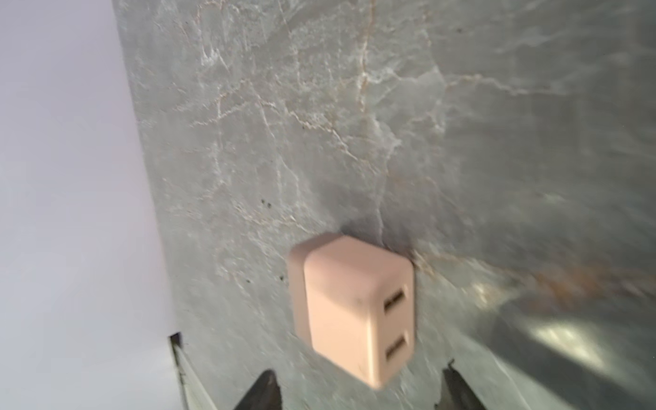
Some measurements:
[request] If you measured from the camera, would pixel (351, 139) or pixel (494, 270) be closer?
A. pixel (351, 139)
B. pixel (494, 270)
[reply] B.
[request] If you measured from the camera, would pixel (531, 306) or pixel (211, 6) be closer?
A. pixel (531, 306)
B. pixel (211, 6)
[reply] A.
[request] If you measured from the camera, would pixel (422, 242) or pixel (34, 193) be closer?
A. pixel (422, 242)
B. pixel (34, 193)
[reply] A.
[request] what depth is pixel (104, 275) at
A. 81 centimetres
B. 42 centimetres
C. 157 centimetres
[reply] B.
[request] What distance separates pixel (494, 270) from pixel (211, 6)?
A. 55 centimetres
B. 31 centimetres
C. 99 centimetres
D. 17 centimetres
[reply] D.
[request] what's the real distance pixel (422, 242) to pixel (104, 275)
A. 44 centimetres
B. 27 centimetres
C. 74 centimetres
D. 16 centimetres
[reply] A.
